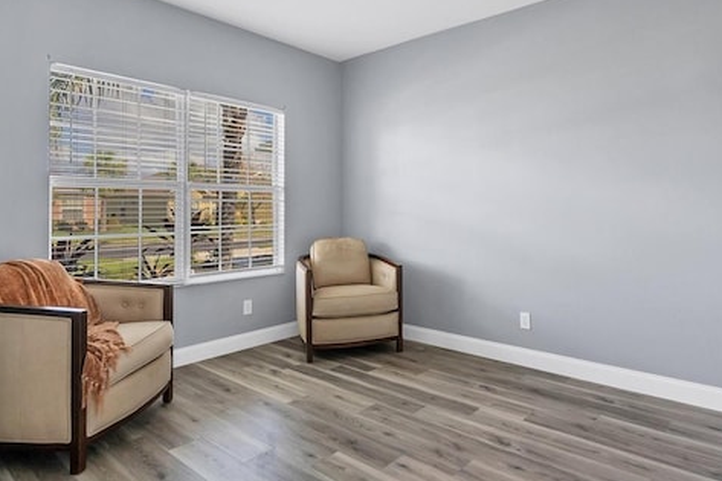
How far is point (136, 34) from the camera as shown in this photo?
3254 millimetres

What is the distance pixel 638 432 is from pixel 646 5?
2502 mm

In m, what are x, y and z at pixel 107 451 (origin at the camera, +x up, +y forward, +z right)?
(-0.99, 2.39, -1.19)

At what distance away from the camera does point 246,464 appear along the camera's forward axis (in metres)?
2.22

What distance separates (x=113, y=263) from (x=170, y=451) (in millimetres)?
1475

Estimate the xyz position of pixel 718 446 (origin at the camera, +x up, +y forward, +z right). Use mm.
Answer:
(-991, 2165, 1727)

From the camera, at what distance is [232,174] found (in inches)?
153

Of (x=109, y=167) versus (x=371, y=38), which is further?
(x=371, y=38)

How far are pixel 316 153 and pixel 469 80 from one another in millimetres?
1619

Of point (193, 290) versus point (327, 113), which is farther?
point (327, 113)

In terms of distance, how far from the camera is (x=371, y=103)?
4.36m

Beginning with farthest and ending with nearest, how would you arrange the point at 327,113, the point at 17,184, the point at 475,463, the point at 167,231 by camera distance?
the point at 327,113 → the point at 167,231 → the point at 17,184 → the point at 475,463

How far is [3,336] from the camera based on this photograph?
2.21 meters

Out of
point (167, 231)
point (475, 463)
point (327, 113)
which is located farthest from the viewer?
point (327, 113)

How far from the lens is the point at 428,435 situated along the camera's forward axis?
2411mm

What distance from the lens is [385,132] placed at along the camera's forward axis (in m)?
4.26

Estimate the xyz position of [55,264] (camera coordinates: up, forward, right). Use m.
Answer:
(-0.12, 2.73, -1.67)

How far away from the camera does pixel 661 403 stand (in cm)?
266

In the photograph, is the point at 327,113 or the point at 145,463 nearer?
the point at 145,463

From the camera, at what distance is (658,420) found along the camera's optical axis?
245 cm

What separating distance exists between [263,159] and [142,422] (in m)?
2.22

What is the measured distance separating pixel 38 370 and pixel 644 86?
356cm

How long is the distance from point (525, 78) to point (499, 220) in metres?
1.08
